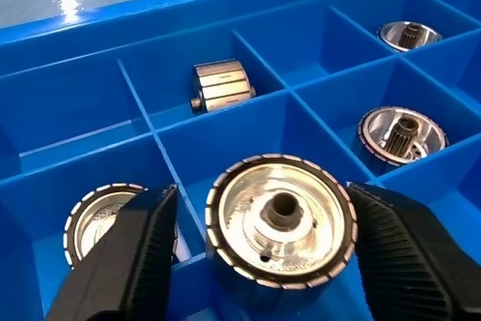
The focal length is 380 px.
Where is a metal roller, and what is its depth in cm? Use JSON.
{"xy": [282, 231], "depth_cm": 9.0}
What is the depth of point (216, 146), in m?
0.149
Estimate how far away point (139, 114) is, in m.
0.149
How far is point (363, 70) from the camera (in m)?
0.160
